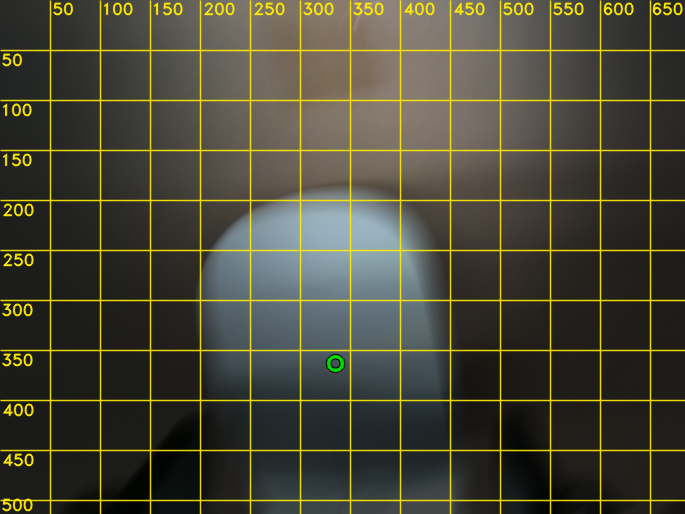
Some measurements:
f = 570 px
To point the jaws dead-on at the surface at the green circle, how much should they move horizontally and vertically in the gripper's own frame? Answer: left 0.1 inches / up 1.1 inches
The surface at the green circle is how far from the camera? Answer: 5.6 inches
